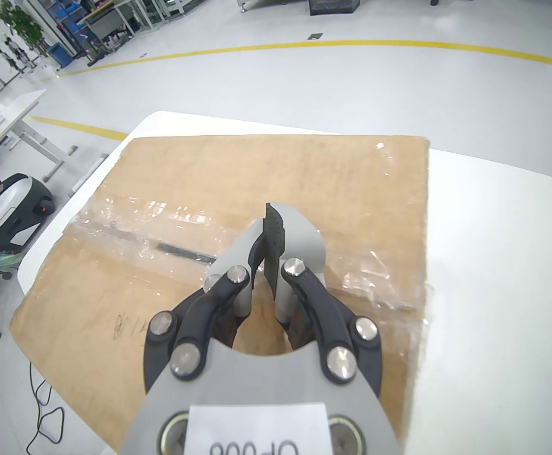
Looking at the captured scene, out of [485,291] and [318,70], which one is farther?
[318,70]

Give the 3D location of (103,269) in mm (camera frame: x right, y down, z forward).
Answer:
(-137, 40, 170)

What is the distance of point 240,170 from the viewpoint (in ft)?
0.573

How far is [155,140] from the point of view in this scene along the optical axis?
23.8cm

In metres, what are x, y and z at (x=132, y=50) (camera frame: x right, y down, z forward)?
(-2.241, -2.874, 3.256)

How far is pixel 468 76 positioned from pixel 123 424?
2.001m

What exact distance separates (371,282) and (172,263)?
0.435 ft

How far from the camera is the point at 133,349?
0.427ft

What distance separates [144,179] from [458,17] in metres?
2.739

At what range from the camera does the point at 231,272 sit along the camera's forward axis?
3.35 inches

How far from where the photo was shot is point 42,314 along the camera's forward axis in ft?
0.546

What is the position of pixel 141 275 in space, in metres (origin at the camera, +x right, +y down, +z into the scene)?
(-0.095, 0.041, 0.156)

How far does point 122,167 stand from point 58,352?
18.3cm

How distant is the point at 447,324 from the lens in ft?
0.688

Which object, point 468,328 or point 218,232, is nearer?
point 218,232

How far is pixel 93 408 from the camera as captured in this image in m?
0.119

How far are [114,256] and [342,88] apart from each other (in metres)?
1.677

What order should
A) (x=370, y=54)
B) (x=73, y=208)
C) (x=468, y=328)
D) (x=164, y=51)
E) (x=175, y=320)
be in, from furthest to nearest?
1. (x=164, y=51)
2. (x=370, y=54)
3. (x=73, y=208)
4. (x=468, y=328)
5. (x=175, y=320)

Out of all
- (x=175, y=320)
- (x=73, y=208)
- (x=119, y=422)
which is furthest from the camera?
(x=73, y=208)

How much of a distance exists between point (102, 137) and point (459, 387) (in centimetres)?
277.6

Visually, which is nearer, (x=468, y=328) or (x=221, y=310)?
(x=221, y=310)

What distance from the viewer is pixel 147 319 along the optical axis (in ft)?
0.450

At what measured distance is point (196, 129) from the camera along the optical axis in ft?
1.711
